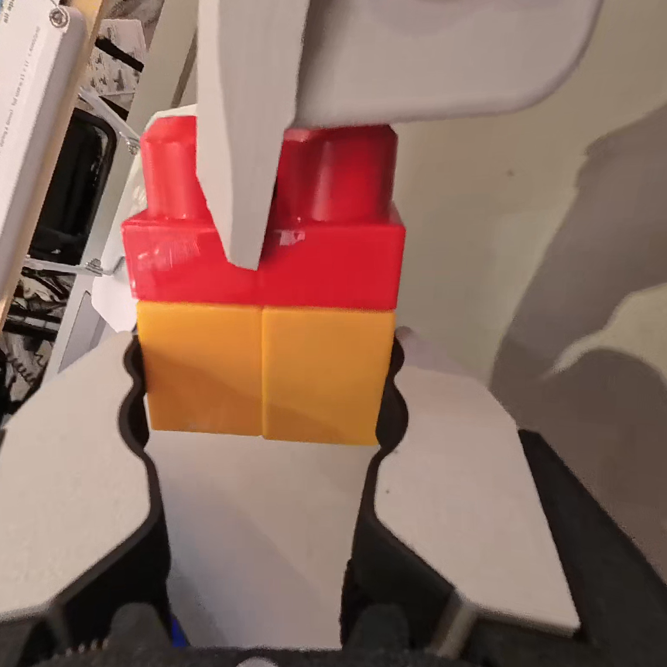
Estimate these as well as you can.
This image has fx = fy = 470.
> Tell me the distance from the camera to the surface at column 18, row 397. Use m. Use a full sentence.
The surface at column 18, row 397 lies at roughly 2.808 m from the camera.
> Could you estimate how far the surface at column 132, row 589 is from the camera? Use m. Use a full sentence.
From where the picture was taken, the surface at column 132, row 589 is about 0.064 m away.
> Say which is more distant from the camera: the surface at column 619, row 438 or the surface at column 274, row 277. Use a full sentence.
Measured from the camera, the farther of the surface at column 619, row 438 and the surface at column 274, row 277 is the surface at column 619, row 438.
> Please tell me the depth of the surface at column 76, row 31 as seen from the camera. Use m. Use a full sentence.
Along the camera's viewing axis, the surface at column 76, row 31 is 0.309 m out.
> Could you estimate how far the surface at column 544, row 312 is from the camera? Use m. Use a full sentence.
Relative to the camera, the surface at column 544, row 312 sits at a depth of 0.175 m.
